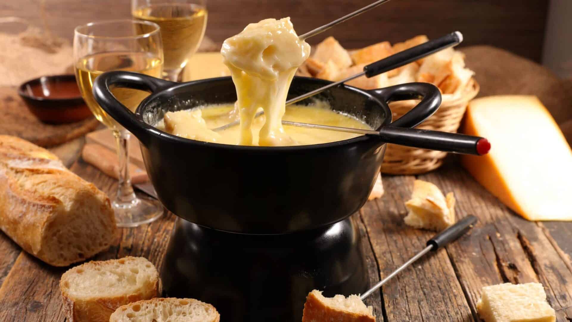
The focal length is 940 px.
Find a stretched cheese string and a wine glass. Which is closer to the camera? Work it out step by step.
Stretched cheese string: at (264, 75), depth: about 73.9 cm
Wine glass: at (119, 57), depth: about 91.4 cm
Compare the depths: 73.9 < 91.4
Closer: stretched cheese string
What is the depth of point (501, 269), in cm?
87.1
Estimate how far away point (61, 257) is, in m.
0.857
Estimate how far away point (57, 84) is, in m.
1.180
